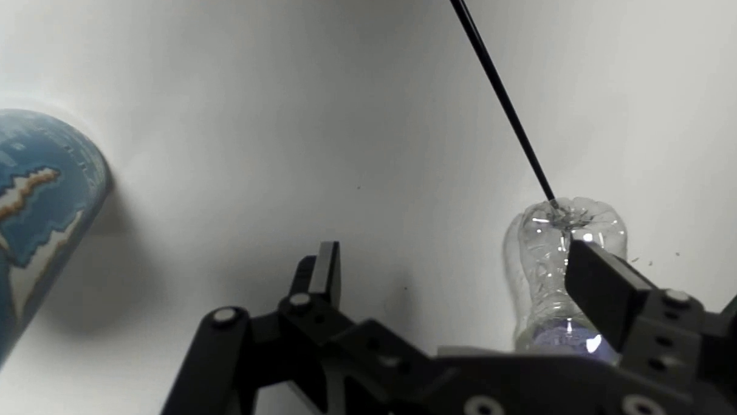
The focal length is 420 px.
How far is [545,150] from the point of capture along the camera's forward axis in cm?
33.1

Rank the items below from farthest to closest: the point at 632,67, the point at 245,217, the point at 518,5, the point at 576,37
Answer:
the point at 632,67 > the point at 576,37 > the point at 518,5 > the point at 245,217

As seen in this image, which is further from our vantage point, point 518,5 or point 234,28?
point 518,5

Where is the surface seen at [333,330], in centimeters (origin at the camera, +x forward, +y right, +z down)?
(10.1, -0.8, 3.0)

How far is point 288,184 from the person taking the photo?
0.255 metres

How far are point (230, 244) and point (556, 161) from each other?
25.9cm

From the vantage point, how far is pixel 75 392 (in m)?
0.240

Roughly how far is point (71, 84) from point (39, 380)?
163mm

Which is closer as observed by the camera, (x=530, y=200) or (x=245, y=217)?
(x=245, y=217)

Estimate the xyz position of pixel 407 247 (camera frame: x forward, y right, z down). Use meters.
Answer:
(0.304, 0.029, 0.029)

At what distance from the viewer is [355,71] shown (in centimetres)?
25.2

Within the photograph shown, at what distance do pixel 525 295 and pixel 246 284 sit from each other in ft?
0.785

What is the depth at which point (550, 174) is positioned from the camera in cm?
34.1

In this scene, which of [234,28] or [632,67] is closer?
[234,28]

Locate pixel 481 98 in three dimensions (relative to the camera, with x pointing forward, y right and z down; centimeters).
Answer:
(29.3, 8.0, -7.7)

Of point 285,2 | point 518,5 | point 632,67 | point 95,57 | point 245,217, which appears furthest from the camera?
point 632,67

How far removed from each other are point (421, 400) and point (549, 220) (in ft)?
0.911

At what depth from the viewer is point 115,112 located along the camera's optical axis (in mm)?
209

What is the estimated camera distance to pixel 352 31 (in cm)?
24.4

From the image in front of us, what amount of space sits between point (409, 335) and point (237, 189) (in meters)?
0.176

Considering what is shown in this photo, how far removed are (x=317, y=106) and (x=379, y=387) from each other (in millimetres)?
198

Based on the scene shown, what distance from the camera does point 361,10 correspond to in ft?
0.797

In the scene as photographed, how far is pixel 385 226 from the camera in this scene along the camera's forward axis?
29.1 centimetres
